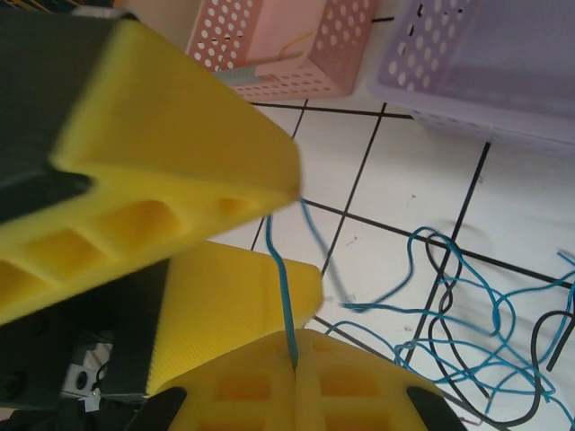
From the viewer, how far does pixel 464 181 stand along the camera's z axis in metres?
0.273

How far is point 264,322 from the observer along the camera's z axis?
112 millimetres

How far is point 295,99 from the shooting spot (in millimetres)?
411

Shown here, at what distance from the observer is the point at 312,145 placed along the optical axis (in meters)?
0.379

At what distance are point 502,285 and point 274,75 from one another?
0.260 metres

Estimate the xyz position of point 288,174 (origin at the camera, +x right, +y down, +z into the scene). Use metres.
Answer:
(0.000, -0.008, 0.063)

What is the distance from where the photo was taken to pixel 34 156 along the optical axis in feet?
0.138

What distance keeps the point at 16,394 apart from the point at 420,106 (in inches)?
9.14

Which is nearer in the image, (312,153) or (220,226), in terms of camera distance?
(220,226)

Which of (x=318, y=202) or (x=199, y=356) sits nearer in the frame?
(x=199, y=356)

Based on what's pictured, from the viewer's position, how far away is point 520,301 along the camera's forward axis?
233 mm

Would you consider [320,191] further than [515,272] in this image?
Yes

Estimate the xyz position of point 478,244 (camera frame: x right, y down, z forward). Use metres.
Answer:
(0.139, 0.019, 0.257)

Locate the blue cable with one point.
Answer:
(284, 278)

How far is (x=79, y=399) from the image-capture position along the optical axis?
123 mm

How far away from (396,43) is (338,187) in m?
0.137

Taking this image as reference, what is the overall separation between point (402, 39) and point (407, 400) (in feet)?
0.844

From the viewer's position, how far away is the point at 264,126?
0.065 meters
